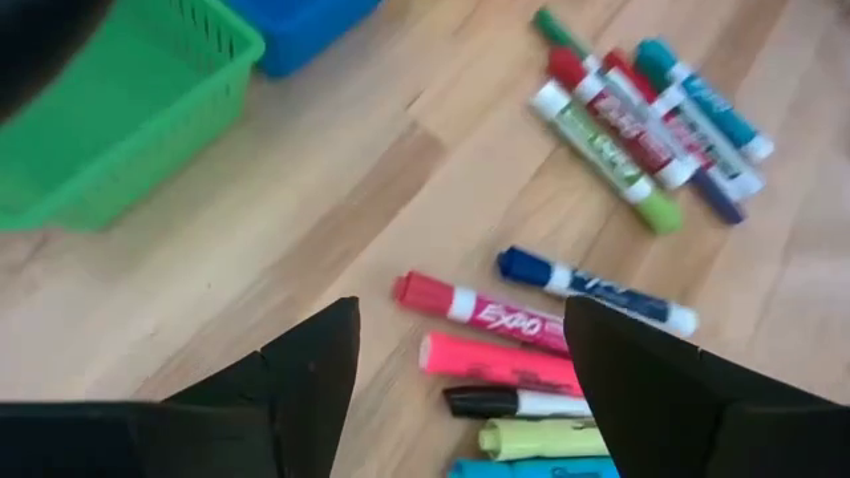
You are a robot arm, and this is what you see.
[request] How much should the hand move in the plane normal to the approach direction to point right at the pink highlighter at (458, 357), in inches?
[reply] Right: 0.2 in, down: 2.5 in
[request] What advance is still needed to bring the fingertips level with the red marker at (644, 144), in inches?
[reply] 7.3 in
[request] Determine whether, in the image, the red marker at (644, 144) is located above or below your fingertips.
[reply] Above
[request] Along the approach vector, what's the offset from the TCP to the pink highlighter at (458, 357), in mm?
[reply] 75 mm
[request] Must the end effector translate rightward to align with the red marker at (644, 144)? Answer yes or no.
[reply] Yes
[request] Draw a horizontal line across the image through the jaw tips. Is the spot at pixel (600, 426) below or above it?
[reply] Below
